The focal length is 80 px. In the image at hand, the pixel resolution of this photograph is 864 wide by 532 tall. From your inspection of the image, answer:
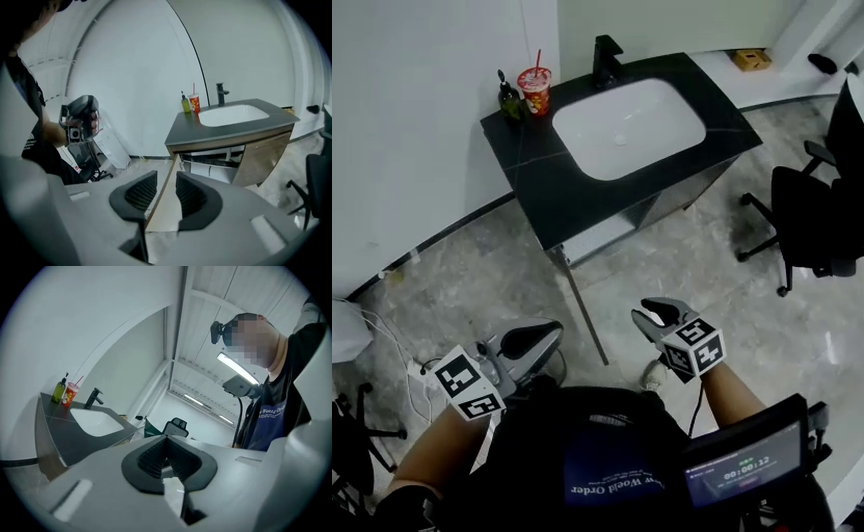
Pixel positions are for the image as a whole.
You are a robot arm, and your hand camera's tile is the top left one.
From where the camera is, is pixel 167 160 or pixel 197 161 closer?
pixel 197 161

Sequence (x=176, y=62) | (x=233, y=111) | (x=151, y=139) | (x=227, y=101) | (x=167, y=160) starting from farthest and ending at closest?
(x=167, y=160) → (x=151, y=139) → (x=227, y=101) → (x=176, y=62) → (x=233, y=111)

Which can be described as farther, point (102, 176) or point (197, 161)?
point (102, 176)

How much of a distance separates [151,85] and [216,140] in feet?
2.537

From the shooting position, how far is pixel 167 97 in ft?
2.479

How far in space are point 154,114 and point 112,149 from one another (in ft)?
3.425

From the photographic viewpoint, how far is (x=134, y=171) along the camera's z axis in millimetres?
1287

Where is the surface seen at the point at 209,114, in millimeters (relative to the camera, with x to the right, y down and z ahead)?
(305, -128, 520)

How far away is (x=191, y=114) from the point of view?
1.940ft

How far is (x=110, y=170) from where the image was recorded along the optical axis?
148.5 cm

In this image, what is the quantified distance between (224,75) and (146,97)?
0.854 metres

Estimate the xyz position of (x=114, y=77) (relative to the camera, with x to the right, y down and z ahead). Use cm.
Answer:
(-67.1, -70.1, 76.1)

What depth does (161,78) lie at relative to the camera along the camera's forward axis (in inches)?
26.23

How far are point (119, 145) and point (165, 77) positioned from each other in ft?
4.611

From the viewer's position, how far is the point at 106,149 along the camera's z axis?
117.9 centimetres

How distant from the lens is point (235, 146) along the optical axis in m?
0.267

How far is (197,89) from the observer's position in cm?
63.3
